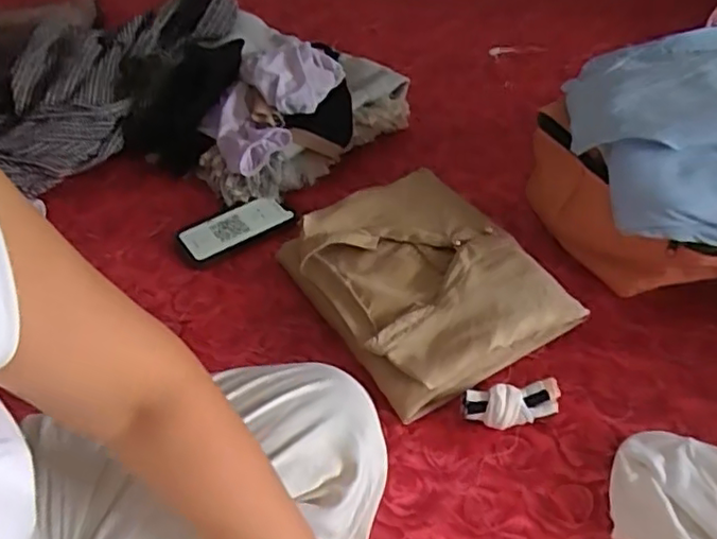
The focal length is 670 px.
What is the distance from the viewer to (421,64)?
3.526 ft

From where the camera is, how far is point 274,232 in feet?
2.66

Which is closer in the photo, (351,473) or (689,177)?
(351,473)

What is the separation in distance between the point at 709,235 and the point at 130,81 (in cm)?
81.6

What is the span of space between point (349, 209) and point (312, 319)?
0.474ft

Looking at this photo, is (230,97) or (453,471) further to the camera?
(230,97)

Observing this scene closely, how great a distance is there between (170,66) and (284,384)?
2.081 ft

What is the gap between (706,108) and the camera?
0.64 metres

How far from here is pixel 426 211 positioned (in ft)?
2.57

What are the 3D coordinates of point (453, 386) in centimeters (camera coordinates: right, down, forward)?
(9.1, 11.2, 64.2)

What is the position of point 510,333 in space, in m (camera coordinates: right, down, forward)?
(0.146, 0.062, 0.644)

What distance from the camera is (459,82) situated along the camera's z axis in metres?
1.02

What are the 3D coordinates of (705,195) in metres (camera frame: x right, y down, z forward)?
(0.329, -0.070, 0.634)

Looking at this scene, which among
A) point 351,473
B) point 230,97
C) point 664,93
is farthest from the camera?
point 230,97

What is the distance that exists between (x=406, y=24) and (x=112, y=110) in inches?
22.26

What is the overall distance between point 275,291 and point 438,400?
235 mm

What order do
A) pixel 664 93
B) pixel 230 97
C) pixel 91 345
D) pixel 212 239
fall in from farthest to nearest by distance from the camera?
pixel 230 97 → pixel 212 239 → pixel 664 93 → pixel 91 345

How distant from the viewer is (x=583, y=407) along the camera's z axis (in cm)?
64.2

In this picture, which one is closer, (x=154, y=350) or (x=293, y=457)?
(x=154, y=350)

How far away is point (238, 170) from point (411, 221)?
0.799 feet

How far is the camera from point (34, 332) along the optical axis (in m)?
0.32

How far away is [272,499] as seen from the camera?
0.43 meters

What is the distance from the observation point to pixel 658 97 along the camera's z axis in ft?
2.21
